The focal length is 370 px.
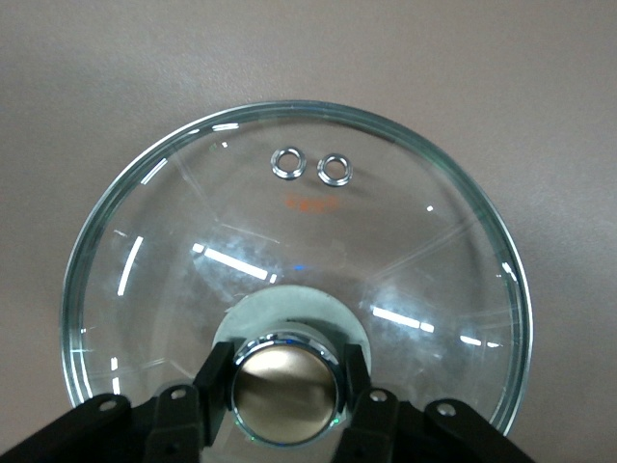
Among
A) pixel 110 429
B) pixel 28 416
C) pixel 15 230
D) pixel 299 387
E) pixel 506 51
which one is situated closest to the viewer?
pixel 110 429

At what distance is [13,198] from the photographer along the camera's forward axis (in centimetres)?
21.8

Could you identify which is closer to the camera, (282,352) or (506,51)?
(282,352)

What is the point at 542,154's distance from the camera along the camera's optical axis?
19.8cm

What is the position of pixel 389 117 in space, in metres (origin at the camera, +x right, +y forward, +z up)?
(0.042, 0.198, 0.063)

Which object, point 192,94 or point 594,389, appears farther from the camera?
point 594,389

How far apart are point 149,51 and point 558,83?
215 millimetres

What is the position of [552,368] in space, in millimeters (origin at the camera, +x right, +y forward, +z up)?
(144, 221, -80)

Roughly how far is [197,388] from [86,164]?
0.157 meters

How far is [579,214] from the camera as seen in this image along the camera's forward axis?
203 mm

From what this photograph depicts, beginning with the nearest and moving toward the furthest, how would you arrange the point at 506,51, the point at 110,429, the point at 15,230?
1. the point at 110,429
2. the point at 506,51
3. the point at 15,230

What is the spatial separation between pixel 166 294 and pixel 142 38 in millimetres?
144

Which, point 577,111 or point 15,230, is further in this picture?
point 15,230

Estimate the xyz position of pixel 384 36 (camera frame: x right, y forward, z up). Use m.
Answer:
(0.037, 0.191, 0.102)

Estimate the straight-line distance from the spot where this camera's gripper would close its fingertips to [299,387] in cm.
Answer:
2.6

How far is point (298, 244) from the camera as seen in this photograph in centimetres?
21.6

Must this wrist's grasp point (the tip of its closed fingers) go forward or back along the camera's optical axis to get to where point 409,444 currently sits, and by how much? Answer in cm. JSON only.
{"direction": "back", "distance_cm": 6.0}

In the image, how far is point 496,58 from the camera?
0.190 meters

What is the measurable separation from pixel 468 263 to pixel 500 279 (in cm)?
2.0

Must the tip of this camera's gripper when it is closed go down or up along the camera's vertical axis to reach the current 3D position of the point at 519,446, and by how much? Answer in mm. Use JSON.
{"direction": "down", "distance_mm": 70}

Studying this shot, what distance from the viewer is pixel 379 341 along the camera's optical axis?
0.223 meters

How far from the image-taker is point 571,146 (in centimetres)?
19.6

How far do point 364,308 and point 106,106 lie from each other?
185 mm

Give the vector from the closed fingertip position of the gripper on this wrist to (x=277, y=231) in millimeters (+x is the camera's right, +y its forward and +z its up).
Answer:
(-9, 49, 65)

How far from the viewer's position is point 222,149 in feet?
0.668

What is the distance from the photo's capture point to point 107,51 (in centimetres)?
19.9

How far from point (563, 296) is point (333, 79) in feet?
0.585
